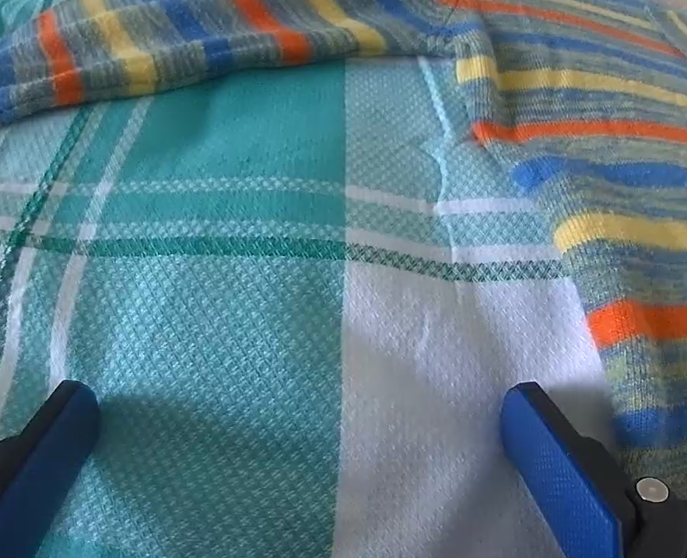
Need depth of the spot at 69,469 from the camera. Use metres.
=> 0.080 m from the camera.
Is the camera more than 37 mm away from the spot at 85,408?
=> Yes
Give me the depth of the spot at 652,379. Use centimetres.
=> Roughly 9.6 cm from the viewpoint.
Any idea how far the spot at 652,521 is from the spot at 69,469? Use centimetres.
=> I get 10.6 cm.
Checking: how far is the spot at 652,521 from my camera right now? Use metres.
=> 0.057 m, roughly.
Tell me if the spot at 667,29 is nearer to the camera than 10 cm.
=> No
